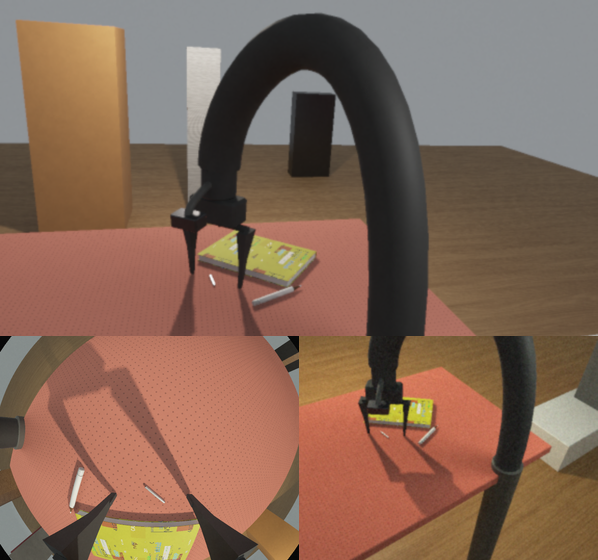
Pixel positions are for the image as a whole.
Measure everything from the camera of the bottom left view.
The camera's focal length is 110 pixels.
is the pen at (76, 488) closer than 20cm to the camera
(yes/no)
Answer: yes
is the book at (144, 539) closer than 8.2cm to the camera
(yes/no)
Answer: no
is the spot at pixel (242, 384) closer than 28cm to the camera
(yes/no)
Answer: yes
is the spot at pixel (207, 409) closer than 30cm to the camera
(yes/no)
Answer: yes
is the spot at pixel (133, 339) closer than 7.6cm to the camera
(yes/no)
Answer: no
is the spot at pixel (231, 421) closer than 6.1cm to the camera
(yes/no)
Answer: no
